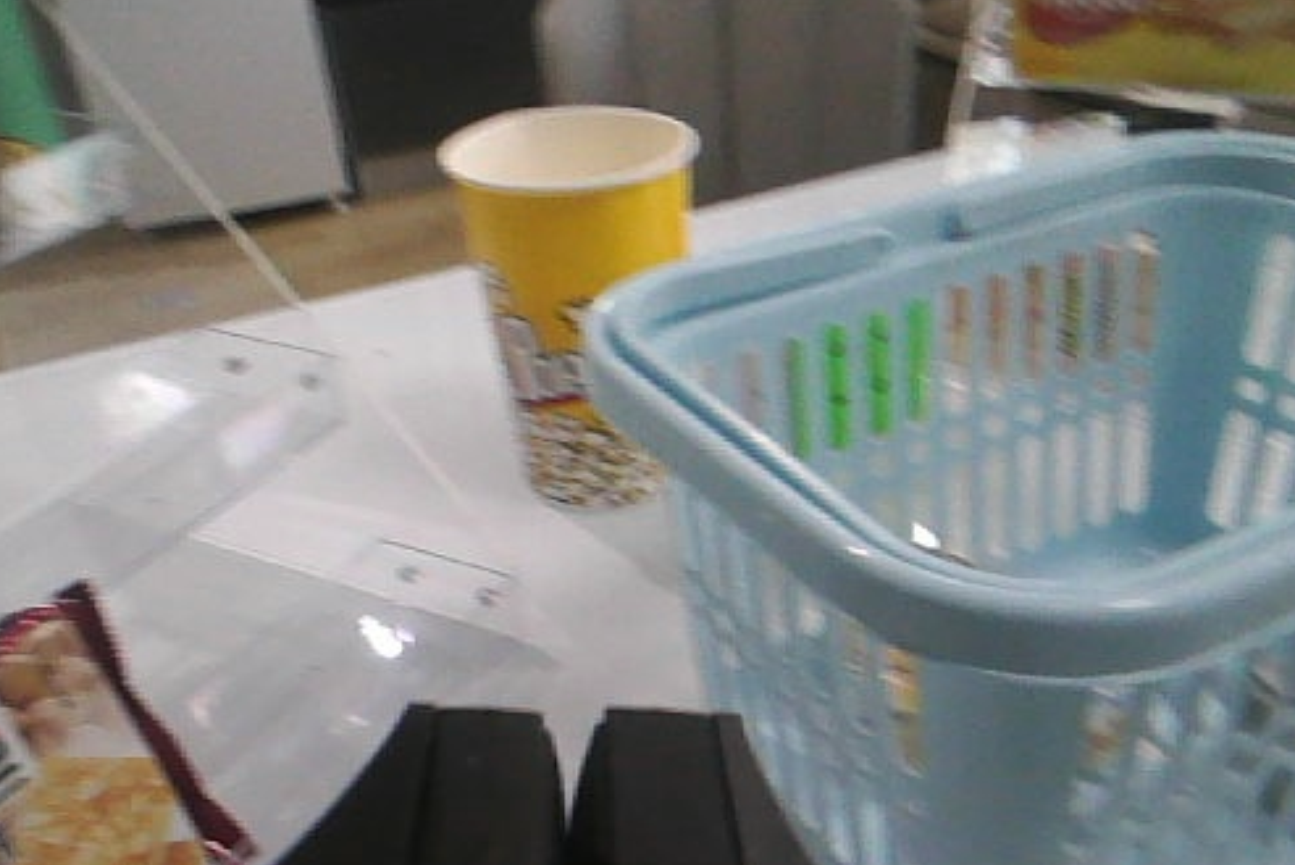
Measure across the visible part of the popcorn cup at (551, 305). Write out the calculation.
Actual span ≈ 19.7 cm
Opposite edges: (533, 487), (573, 105)
Apparent span = sqrt((573 - 533)^2 + (487 - 105)^2) = 384 px
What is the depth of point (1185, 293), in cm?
53.4
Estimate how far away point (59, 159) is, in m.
0.512
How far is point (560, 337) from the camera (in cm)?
61.5
